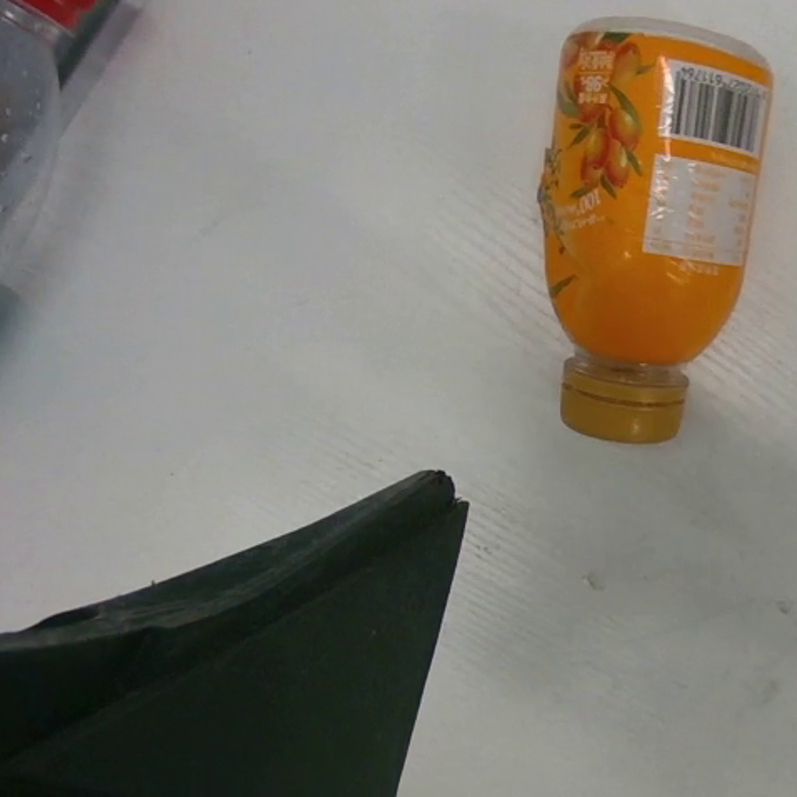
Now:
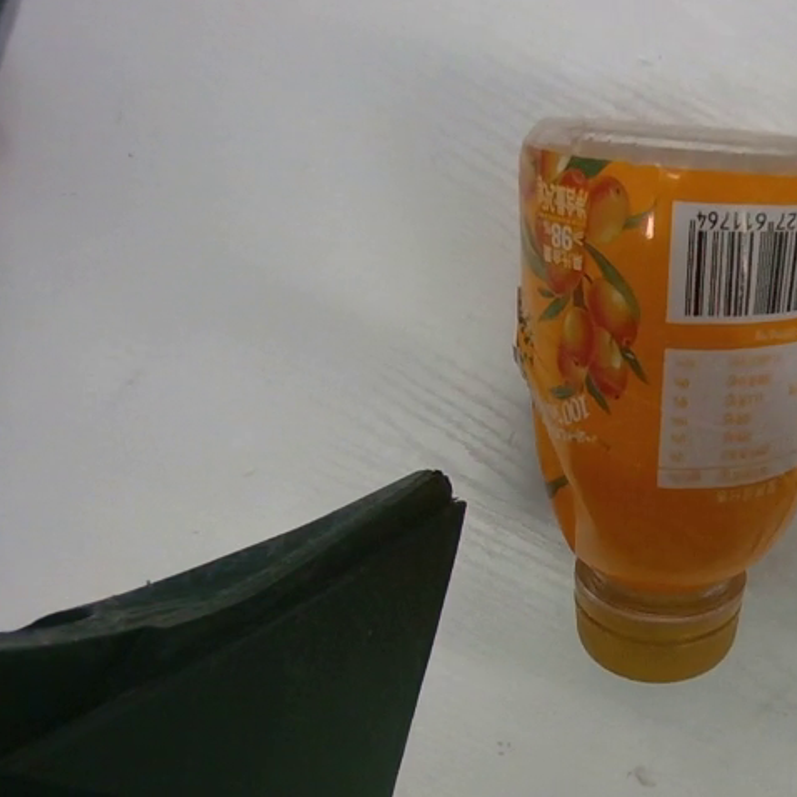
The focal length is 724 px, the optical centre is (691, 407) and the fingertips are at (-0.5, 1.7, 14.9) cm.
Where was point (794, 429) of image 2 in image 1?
[731, 233]
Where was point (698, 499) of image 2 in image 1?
[668, 264]
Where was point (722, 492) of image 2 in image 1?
[684, 263]
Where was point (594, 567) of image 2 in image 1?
[580, 354]
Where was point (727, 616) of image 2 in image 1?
[676, 397]
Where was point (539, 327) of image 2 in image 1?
[566, 154]
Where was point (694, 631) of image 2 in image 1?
[653, 398]
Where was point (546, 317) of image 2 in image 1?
[573, 144]
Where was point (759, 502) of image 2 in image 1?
[707, 282]
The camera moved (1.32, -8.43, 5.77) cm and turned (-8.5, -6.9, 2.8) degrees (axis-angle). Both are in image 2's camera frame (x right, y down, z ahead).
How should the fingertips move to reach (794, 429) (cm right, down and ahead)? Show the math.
Same point in image 1: (731, 233)
Lens distortion: small
With the camera's turn undone = (731, 233) rotated by (8.5, 6.9, -2.8) degrees = (812, 107)
Shift in y = 107 - 429 = -322 px
Pixels from centre = 107 - 407 = -300 px
Depth = (focal length × move down - pixels from centre × move ahead) / shift = (724 × (-8.43) - (-300) × 5.77) / (-322) = (-6103.32 - (-1731)) / (-322) = -4372.32 / (-322) = 13.6 cm
Right of the camera = (x - centre x) × depth / focal length = (794 - 691) × 13.6 / 724 = 1.9 cm
Down from the camera = (y - centre y) × depth / focal length = (429 - 407) × 13.6 / 724 = 0.4 cm
From the fingertips = (right, down, depth) - fingertips = (1.9, 0.4, 13.6) - (-0.5, 1.7, 14.9) = (2.4, -1.3, -1.3) cm
Is that point where the fingertips would close? no
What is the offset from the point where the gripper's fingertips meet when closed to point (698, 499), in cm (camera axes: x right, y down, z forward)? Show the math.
Same point in image 1: (668, 264)
Lens distortion: small
With the camera's turn undone = (668, 264) rotated by (8.5, 6.9, -2.8) degrees = (746, 147)
Shift in y = 147 - 499 = -352 px
Pixels from centre = 147 - 407 = -260 px
Depth = (focal length × move down - pixels from centre × move ahead) / shift = (724 × (-8.43) - (-260) × 5.77) / (-352) = (-6103.32 - (-1500.2)) / (-352) = -4603.12 / (-352) = 13.1 cm
Right of the camera = (x - centre x) × depth / focal length = (698 - 691) × 13.1 / 724 = 0.1 cm
Down from the camera = (y - centre y) × depth / focal length = (499 - 407) × 13.1 / 724 = 1.7 cm
From the fingertips = (right, down, depth) - fingertips = (0.1, 1.7, 13.1) - (-0.5, 1.7, 14.9) = (0.6, 0.0, -1.8) cm
Is that point where the fingertips would close? maybe
